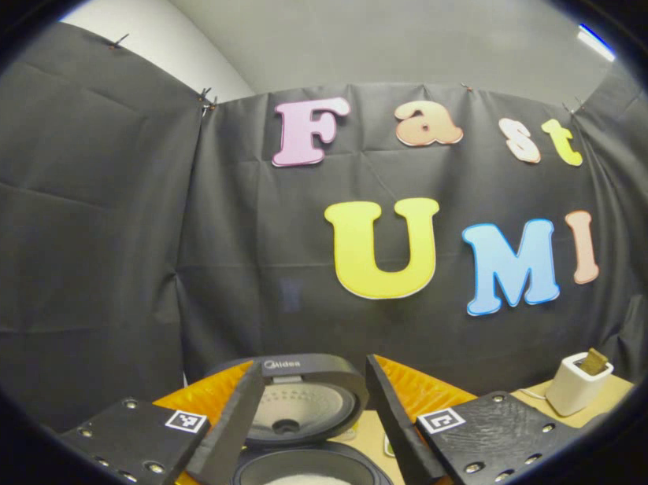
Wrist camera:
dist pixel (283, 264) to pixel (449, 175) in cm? 64.5 cm
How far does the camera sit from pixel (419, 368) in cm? 65.1 cm
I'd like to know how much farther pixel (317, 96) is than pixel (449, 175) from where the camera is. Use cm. 21.6 cm
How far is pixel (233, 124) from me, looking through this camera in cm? 98.6 cm
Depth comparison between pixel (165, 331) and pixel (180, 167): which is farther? pixel (180, 167)
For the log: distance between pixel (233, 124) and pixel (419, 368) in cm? 132.2 cm
